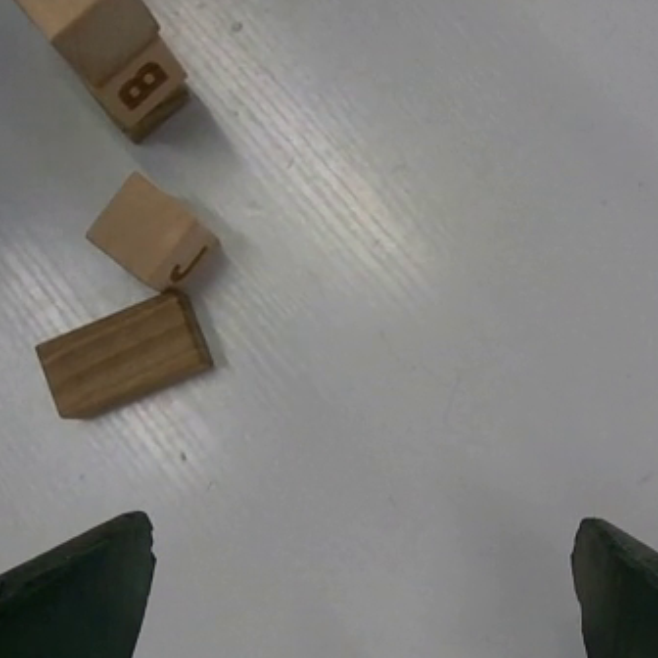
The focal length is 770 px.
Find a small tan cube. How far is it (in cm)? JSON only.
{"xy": [147, 232], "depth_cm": 27.1}
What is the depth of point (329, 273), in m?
0.29
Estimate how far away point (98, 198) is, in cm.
30.2
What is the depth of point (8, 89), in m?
0.30
